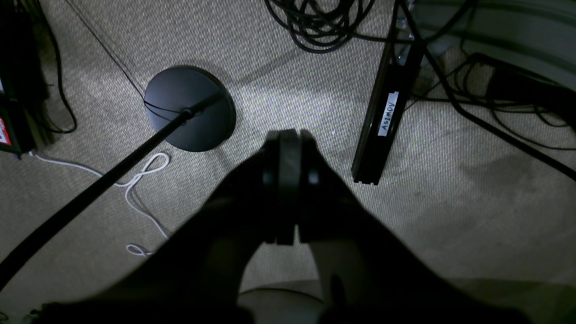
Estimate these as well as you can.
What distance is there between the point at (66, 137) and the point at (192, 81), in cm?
20
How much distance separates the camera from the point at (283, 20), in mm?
233
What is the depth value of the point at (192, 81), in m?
0.26
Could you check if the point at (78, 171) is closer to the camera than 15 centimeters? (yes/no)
no
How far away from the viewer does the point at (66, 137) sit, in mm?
327
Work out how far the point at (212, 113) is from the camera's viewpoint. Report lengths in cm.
27
